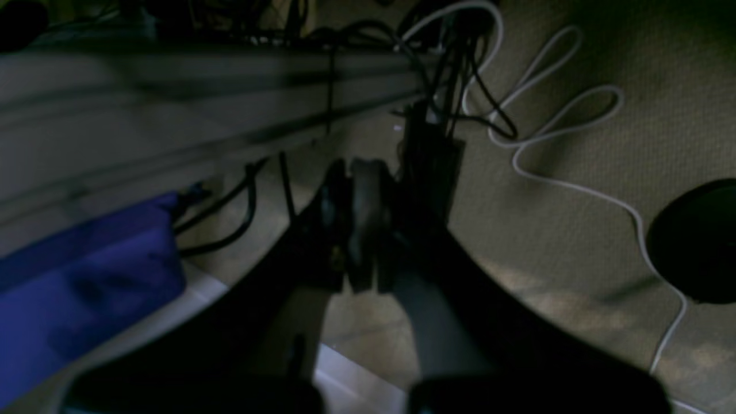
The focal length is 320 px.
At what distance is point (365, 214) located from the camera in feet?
0.290

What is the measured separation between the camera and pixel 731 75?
0.215m
